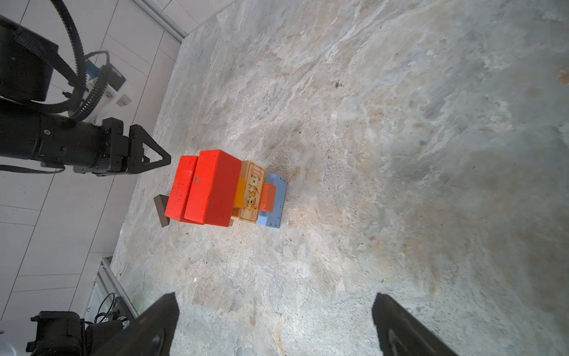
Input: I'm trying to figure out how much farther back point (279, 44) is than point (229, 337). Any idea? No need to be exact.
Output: 0.08 m
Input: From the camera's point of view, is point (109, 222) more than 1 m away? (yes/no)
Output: no
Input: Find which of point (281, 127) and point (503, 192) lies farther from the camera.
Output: point (281, 127)
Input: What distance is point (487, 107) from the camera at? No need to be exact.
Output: 0.16 m
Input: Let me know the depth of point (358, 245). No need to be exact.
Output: 0.20 m
